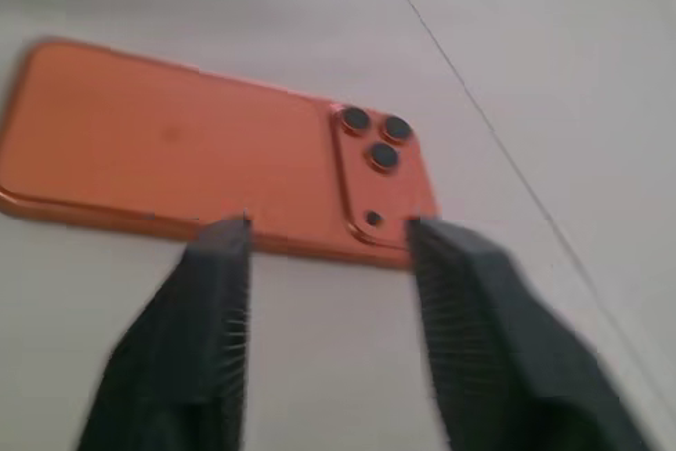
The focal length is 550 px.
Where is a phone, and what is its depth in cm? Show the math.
Position in the image: (347, 183)
Edges: (2, 121), (431, 193)
Apparent size = sqrt((431 - 2)^2 + (193 - 121)^2) = 435 px
Actual size: about 16.3 cm
Distance = focal length * actual size / apparent size = 550 * 16.3 / 435 = 20.6 cm
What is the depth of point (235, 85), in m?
0.229
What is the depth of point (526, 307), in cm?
6.6
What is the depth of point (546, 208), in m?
0.258
